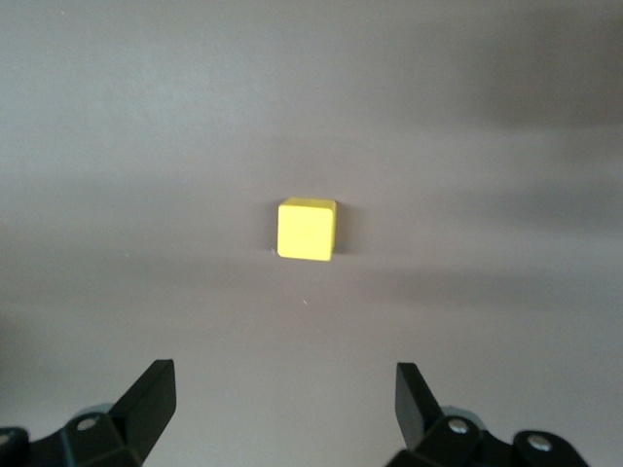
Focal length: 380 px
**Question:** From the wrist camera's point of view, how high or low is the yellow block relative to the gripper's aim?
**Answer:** 4.2 centimetres up

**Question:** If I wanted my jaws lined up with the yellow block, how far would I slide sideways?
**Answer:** 0.5 centimetres to the right

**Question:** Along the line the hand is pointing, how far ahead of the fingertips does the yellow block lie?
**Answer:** ~18.8 centimetres

